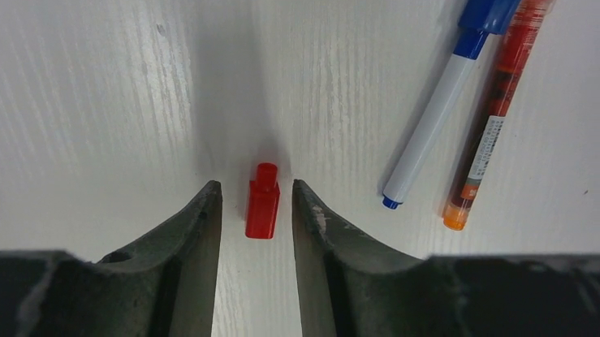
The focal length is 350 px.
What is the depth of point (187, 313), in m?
0.08
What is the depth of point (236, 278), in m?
0.18
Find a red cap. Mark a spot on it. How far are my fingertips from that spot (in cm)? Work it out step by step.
Where the fingertips would meet: at (256, 187), depth ≈ 14.9 cm
Red cap: at (264, 188), depth ≈ 15.1 cm
Forward = object depth - fingertip depth = 15.1 - 14.9 = 0.2 cm
Right of the fingertips ≈ 0.3 cm
Down from the fingertips ≈ 0.1 cm
Total distance = sqrt(forward^2 + right^2 + down^2) = sqrt(0.2^2 + 0.3^2 + 0.1^2) = 0.4 cm
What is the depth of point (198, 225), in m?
0.10
